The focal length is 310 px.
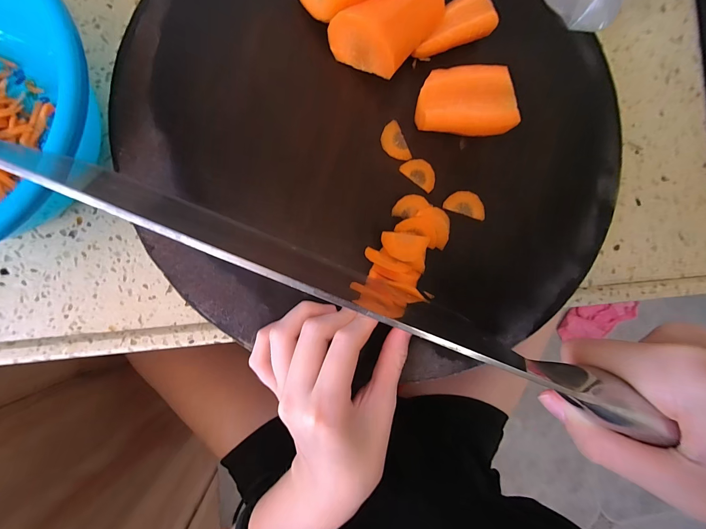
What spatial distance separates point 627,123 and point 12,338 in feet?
1.700

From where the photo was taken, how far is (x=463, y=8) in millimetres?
201

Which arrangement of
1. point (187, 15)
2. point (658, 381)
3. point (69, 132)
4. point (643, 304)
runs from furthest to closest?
point (643, 304), point (187, 15), point (69, 132), point (658, 381)

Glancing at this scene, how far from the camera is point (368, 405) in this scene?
173mm

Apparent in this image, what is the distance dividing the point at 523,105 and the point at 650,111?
0.544ft

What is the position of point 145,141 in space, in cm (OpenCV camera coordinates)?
(-12.6, -7.5, 18.7)

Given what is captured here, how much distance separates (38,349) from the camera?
0.212 m

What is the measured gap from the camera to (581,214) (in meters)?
0.217

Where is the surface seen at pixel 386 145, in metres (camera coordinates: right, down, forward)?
(0.022, -0.079, 0.205)

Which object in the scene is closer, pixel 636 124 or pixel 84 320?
pixel 84 320

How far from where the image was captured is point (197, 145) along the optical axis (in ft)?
0.627

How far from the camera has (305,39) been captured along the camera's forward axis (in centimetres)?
20.4

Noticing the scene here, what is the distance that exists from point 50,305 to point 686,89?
1.837ft

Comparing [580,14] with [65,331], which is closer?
[580,14]

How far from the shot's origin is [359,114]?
20.6cm

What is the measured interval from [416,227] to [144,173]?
16.8cm

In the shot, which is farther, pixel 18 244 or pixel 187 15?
pixel 18 244

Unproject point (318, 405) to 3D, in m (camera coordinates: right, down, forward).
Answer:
(-0.017, 0.067, 0.147)

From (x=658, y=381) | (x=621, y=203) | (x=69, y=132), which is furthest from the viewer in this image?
(x=621, y=203)

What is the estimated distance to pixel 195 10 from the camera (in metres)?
0.196

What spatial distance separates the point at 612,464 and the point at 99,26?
0.400 m

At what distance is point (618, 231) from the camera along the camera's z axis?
0.891ft

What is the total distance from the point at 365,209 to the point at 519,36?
0.171m
